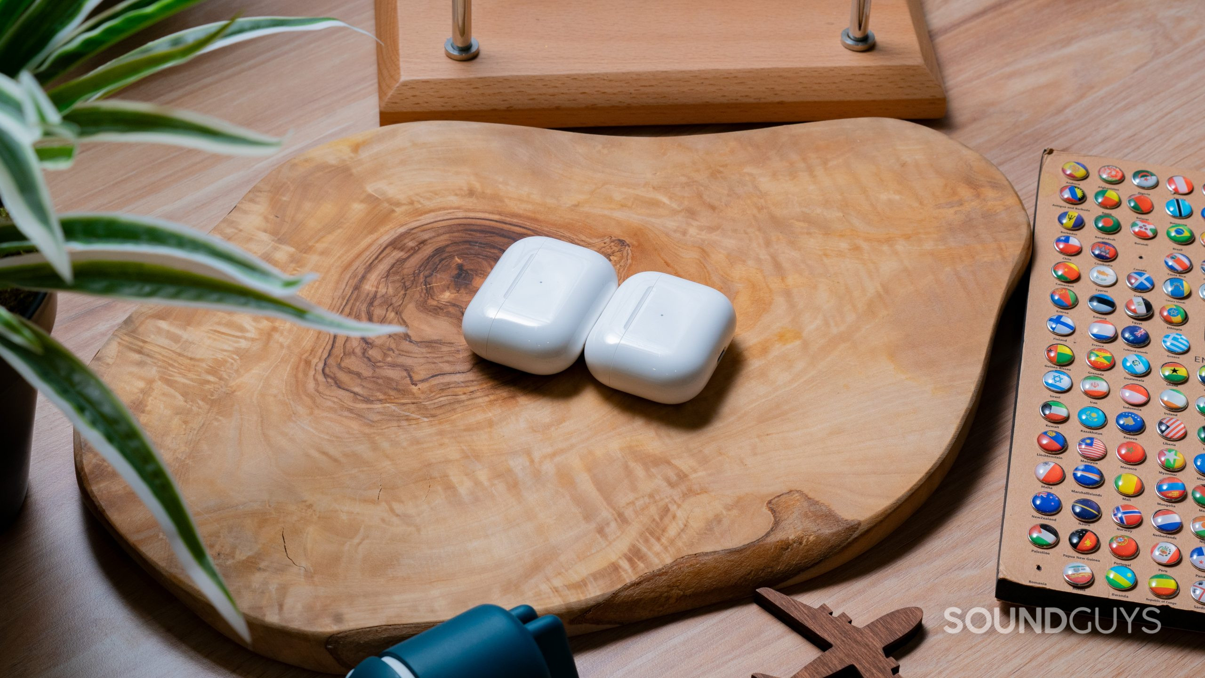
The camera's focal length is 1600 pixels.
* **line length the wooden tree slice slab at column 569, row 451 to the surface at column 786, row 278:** 11.1 cm.
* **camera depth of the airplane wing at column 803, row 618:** 50.6 cm.
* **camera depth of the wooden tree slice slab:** 53.2 cm.
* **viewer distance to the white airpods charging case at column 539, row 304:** 53.9 cm.
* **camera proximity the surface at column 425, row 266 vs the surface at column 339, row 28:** The surface at column 425, row 266.
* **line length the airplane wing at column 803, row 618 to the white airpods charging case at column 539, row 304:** 13.5 cm.
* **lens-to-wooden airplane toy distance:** 50.3 cm.
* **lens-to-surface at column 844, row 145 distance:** 62.8 cm.
